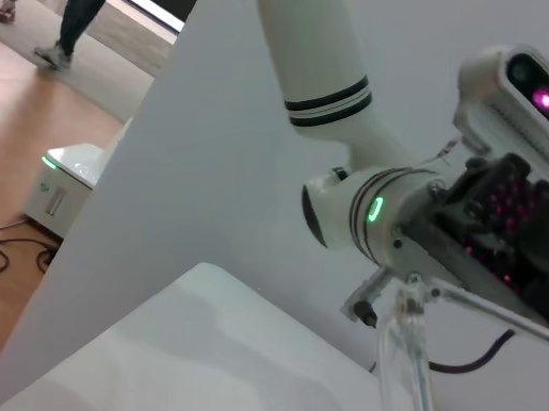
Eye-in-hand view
The spot at pixel <199, 91> sits 70.3 centimeters from the camera.
The distance of the spot at pixel <199, 91> from the spot at pixel <14, 261> is about 141.8 centimeters.
The camera sees the spot at pixel <58, 128> at a depth of 313.1 centimeters.
The spot at pixel <27, 129> is at a depth of 289.0 centimeters.
Relative to the camera, the spot at pixel <107, 333> sits at a depth of 46.4 centimeters.
Between the spot at pixel <225, 114> and the spot at pixel <145, 315>, the nearer to the camera turns out to be the spot at pixel <145, 315>.
From the lens, the spot at pixel <14, 261> is about 190.9 centimeters away.
